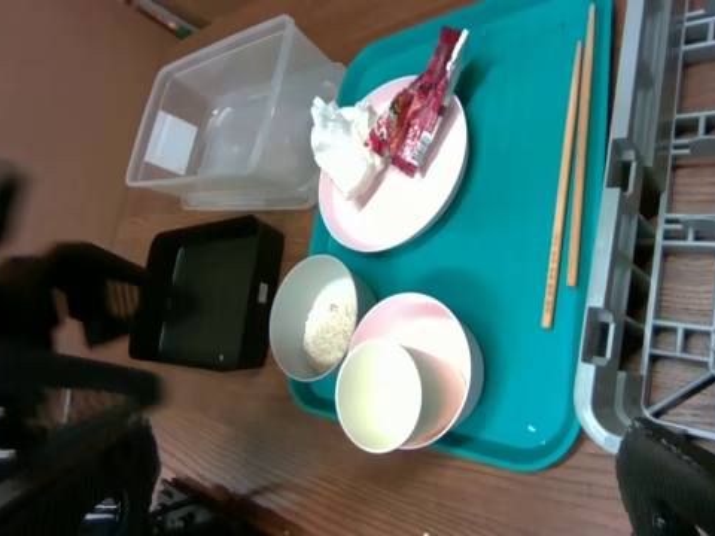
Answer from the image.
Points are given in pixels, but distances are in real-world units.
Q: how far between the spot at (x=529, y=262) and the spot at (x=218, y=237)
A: approximately 45.3 centimetres
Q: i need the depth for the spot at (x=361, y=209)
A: approximately 51.4 centimetres
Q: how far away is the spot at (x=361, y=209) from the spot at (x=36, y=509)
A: approximately 45.9 centimetres
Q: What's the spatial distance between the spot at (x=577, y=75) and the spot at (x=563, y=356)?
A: approximately 22.8 centimetres
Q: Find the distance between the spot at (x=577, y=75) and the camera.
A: approximately 38.2 centimetres
